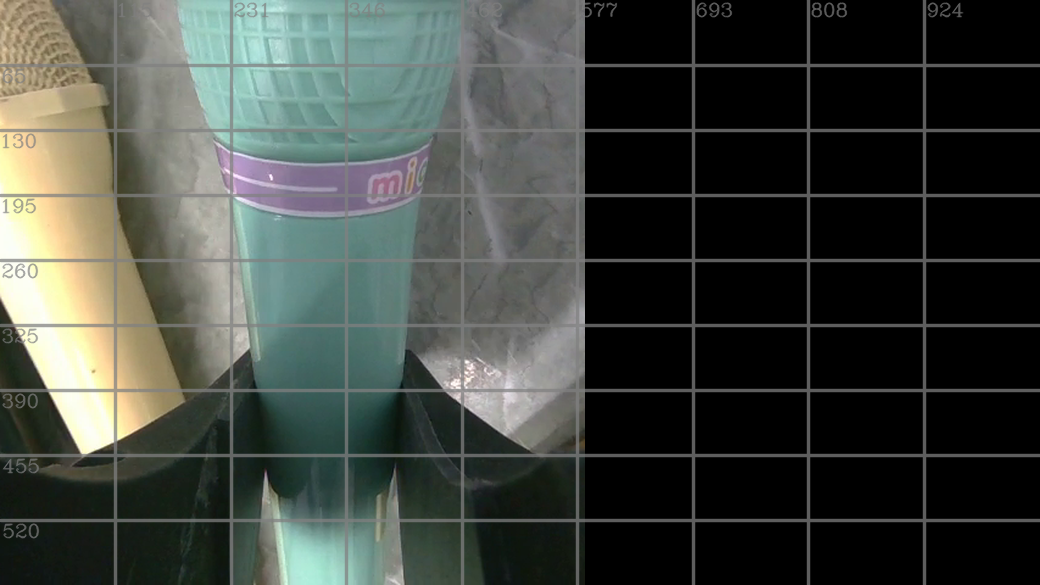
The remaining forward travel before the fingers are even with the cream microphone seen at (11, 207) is 0.9 centimeters.
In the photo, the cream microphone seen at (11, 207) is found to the left of the gripper.
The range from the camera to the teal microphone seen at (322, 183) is 8.0 centimeters.
